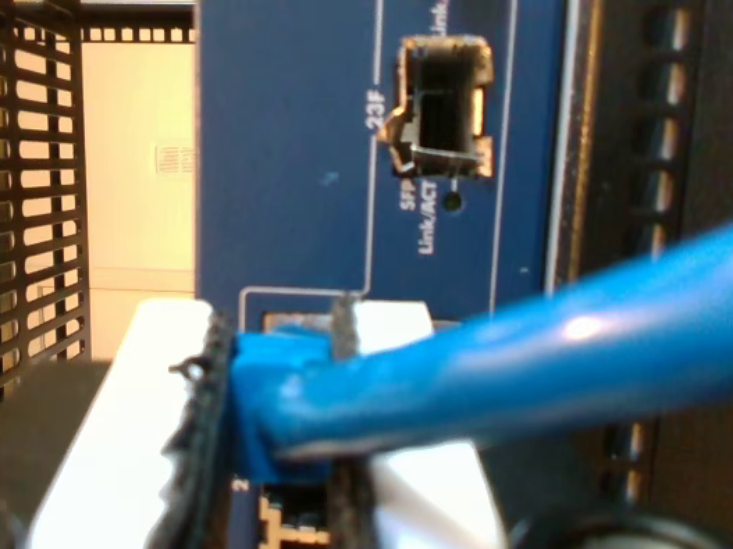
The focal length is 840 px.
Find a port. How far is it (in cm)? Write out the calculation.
Position in the image: (436, 138)
Edges: (435, 36), (435, 175)
Apparent size = 175 - 36 = 139 px
Actual size ≈ 1.6 cm
Depth = focal length * actual size / apparent size = 840 * 1.6 / 139 = 9.7 cm
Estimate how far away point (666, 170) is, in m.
0.091
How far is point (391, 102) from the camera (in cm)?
10.1
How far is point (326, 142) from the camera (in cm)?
10.2
